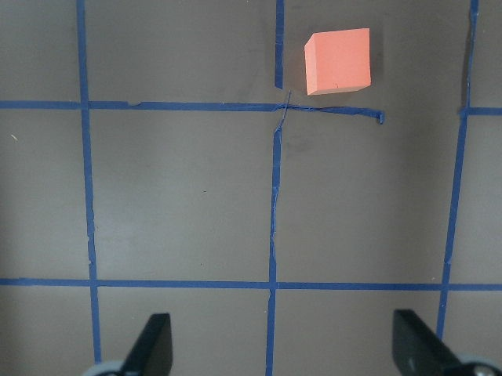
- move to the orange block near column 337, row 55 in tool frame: Right 3.1 inches; up 7.0 inches; forward 10.0 inches
